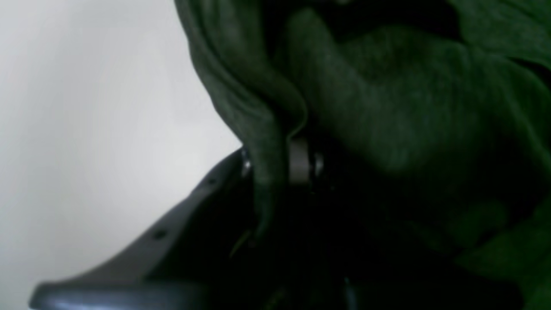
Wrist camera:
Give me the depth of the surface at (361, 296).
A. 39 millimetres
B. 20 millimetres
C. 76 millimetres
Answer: A.
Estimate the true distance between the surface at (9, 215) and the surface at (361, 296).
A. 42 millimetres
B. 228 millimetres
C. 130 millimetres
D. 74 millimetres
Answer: B.
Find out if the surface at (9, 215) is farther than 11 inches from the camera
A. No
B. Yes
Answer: A.
